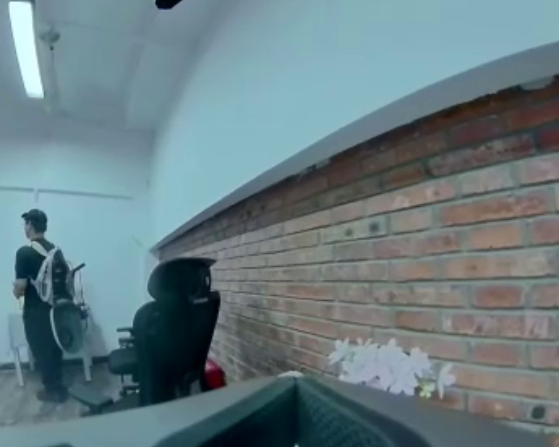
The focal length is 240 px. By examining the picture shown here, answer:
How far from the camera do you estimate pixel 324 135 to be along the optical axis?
2.001 ft

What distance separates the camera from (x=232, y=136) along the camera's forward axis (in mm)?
1075

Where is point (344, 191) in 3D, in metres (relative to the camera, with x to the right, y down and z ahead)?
(0.192, -0.097, 0.718)

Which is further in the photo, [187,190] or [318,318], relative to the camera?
[187,190]

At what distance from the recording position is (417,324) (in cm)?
49.0

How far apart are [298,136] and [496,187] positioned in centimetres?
51.0

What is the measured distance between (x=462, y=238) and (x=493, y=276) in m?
0.100

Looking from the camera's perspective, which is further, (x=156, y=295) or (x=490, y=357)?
(x=156, y=295)

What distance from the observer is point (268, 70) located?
893 mm

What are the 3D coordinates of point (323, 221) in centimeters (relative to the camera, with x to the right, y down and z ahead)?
(14.0, -0.9, 77.6)

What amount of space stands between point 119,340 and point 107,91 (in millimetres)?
2824

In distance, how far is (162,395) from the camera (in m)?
0.749

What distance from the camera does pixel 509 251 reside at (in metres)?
0.360

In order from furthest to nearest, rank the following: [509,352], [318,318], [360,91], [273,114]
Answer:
[273,114] > [318,318] > [360,91] > [509,352]

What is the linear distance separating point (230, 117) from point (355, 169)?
2.319 ft

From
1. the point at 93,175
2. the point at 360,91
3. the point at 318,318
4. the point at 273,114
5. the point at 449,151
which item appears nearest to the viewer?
the point at 449,151

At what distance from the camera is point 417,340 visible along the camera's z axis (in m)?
0.481

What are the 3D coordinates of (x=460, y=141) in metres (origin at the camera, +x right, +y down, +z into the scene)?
(0.398, -0.192, 0.460)

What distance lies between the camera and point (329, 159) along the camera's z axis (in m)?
0.778

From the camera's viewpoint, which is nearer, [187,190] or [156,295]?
[156,295]

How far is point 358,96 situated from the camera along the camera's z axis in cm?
53.1

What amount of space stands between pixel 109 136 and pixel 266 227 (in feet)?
10.670

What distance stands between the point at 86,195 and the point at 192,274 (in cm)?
283.3
